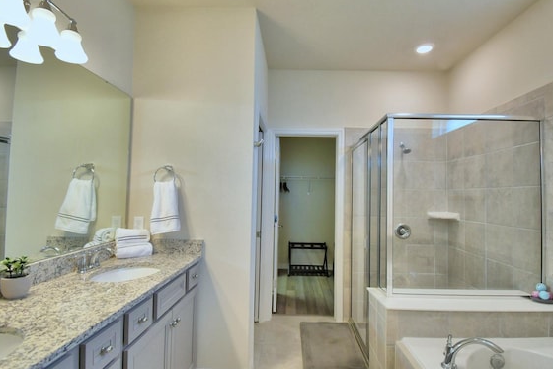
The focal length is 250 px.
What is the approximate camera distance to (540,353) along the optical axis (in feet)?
4.27

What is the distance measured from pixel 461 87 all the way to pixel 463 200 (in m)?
1.19

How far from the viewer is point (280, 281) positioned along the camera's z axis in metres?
3.93

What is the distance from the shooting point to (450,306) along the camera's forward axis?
152cm

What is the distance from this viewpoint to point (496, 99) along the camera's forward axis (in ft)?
6.66

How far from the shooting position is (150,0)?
1901mm

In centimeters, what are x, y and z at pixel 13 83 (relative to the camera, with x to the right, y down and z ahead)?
(-116, -45, 119)

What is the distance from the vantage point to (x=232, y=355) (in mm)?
1825

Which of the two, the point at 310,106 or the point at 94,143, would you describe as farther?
the point at 310,106

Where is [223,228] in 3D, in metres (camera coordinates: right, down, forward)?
(-0.38, 0.32, 1.87)

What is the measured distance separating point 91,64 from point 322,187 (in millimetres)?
3637

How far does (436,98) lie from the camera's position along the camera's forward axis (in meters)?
2.75

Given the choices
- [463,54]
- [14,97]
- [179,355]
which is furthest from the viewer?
[463,54]

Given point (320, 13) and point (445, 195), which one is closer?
point (320, 13)

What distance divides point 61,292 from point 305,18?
2290mm

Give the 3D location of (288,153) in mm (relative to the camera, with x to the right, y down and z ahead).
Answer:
(241, -560, 4590)

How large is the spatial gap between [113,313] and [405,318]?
154 centimetres

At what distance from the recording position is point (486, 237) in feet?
6.58

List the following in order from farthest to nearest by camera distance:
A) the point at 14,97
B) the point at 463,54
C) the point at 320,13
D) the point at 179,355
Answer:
the point at 463,54 > the point at 320,13 > the point at 179,355 > the point at 14,97

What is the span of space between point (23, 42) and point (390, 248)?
2.36 meters

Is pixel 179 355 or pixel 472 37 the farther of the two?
pixel 472 37

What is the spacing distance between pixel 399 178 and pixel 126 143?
7.51ft

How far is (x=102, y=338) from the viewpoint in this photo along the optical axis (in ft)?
3.18
